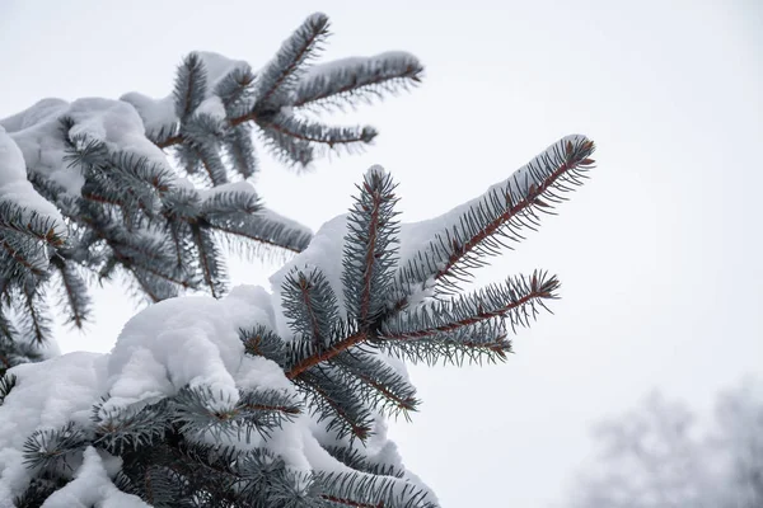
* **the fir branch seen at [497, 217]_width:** 43 mm
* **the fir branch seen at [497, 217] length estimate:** 200 mm
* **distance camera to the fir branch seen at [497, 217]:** 465 mm
